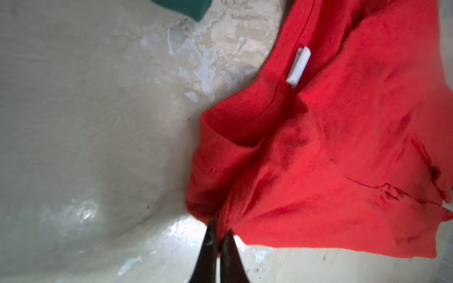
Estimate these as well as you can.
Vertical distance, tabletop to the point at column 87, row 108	0.0 cm
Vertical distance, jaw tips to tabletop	1.8 cm
